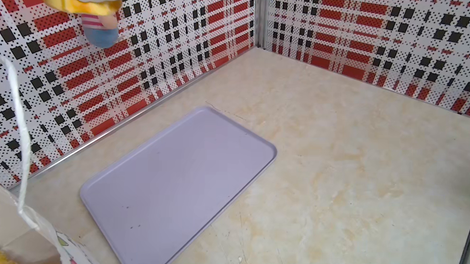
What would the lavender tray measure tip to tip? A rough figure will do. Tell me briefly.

My estimate is 38 centimeters.

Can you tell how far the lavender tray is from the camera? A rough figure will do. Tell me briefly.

49 centimeters, roughly.

